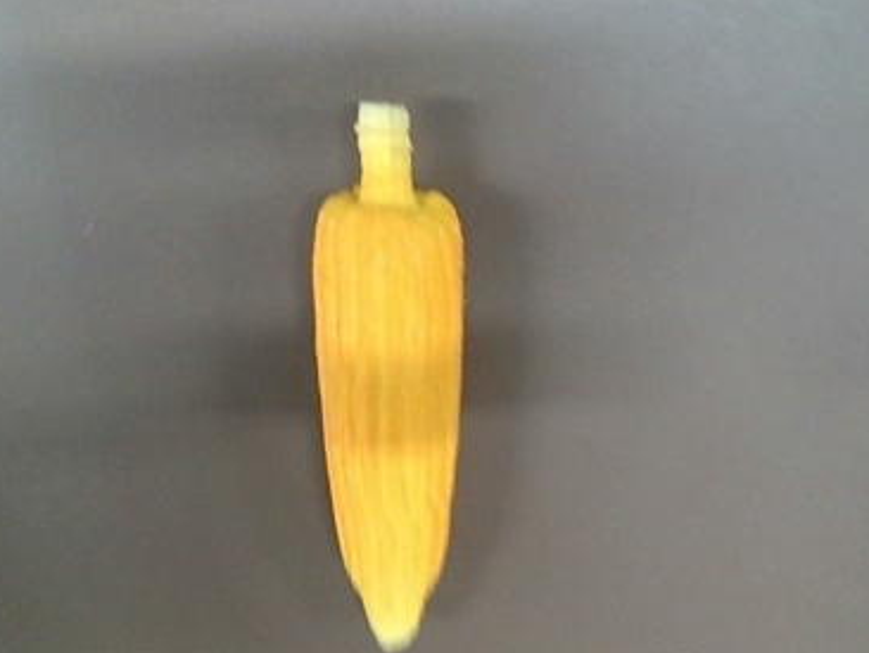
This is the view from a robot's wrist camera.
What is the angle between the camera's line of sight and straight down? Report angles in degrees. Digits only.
20
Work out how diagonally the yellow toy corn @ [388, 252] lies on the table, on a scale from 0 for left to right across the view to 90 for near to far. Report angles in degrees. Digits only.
90
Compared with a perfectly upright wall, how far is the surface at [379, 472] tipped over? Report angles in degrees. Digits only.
85
